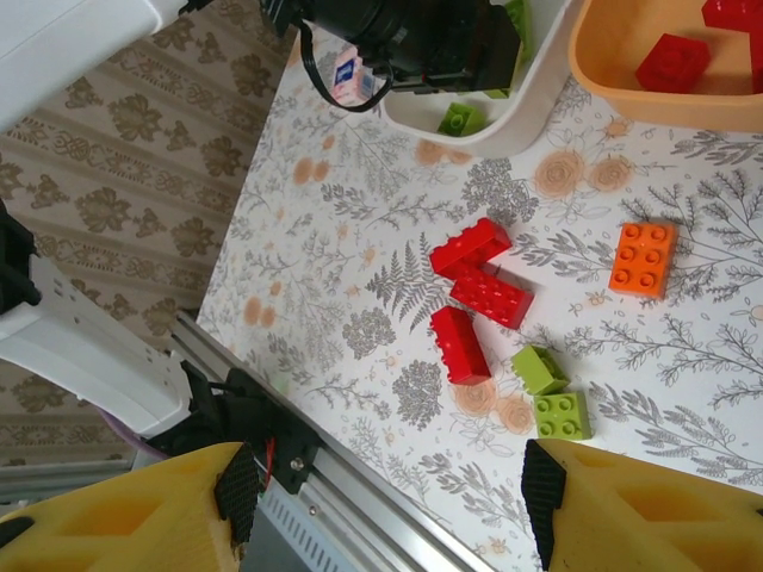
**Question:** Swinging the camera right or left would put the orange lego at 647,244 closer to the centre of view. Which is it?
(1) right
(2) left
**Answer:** (1)

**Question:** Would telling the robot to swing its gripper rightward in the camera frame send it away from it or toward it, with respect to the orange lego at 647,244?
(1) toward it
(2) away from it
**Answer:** (1)

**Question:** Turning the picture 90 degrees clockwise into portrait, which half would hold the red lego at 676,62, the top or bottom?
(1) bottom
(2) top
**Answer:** (1)

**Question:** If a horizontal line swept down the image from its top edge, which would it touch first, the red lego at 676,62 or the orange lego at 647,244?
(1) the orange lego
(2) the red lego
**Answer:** (2)

